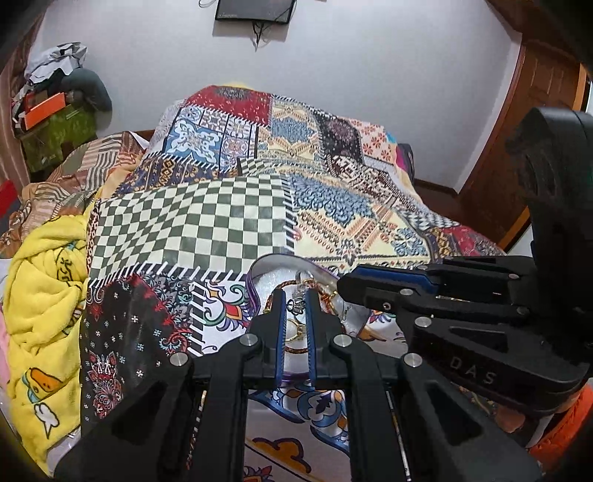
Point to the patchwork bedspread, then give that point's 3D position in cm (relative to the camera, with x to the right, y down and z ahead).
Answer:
[230,223], at (-6.7, -1.6, 22.0)

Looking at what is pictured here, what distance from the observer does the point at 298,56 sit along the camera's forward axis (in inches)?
39.28

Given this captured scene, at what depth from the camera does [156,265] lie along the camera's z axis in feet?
0.557

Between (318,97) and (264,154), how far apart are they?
101.0cm

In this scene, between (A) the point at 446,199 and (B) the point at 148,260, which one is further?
(A) the point at 446,199

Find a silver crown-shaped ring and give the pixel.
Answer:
(295, 306)

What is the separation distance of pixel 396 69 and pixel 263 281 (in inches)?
62.40

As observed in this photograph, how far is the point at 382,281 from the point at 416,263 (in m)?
0.153

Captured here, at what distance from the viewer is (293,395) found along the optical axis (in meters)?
0.133

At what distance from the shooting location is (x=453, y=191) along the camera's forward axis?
188.8 centimetres

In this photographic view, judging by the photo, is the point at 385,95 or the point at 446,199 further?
the point at 446,199

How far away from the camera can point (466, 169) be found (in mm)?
1685

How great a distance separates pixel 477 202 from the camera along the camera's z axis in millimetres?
1562

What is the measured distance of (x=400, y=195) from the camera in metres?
0.566

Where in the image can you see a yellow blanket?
[45,282]

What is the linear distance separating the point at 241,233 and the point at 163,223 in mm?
84

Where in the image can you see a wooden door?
[507, 148]

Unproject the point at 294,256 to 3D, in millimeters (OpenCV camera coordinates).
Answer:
(-2, 15, 189)

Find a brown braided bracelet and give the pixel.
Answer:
[287, 284]

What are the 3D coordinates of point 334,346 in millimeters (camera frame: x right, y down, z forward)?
(13, 39, 75)

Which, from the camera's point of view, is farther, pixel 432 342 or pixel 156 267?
pixel 156 267

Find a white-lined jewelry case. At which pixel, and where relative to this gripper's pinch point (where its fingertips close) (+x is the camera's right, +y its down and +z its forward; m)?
(265,265), offset (-0.025, -0.014, 0.047)

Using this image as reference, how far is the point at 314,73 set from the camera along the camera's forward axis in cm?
108.7
